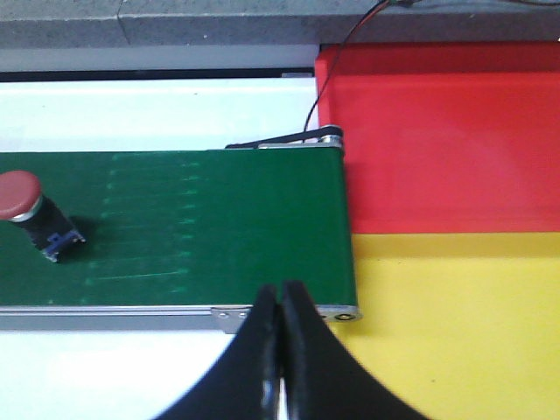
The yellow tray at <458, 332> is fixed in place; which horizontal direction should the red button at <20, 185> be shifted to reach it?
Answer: right
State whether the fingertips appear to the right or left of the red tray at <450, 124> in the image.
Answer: left
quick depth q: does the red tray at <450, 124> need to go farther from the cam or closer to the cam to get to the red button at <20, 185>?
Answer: closer
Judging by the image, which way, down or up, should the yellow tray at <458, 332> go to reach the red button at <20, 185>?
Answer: up
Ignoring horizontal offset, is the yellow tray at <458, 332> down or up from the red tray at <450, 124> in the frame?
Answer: down
